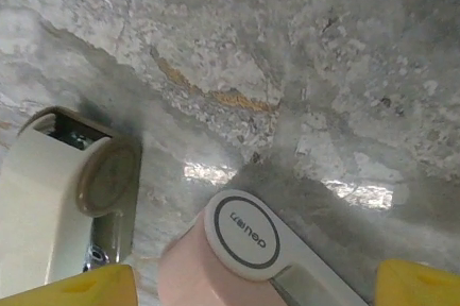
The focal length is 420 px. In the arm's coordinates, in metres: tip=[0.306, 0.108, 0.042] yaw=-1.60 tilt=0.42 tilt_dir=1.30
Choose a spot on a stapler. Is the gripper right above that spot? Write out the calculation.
Stapler: pixel (69, 176)
Going straight down, the gripper lands at: (285, 232)
Error right in the image ≈ -0.053 m
Error up in the image ≈ 0.016 m
Image right, in the arm's axes = (cos(yaw), sin(yaw)) = (cos(-1.60), sin(-1.60)) = (-0.029, -1.000)
Image up, in the arm's axes = (-sin(yaw), cos(yaw)) = (1.000, -0.029)
Move = error right × image right + error up × image up = -0.053 × (-0.029, -1.000) + 0.016 × (1.000, -0.029) = (0.018, 0.053) m
Goal = tip + move = (0.306, 0.108) + (0.018, 0.053) = (0.324, 0.161) m
Length of the move = √(0.018² + 0.053²) = 0.056 m
Lined up (within 0.02 m)? 0.056 ≥ 0.02, so no
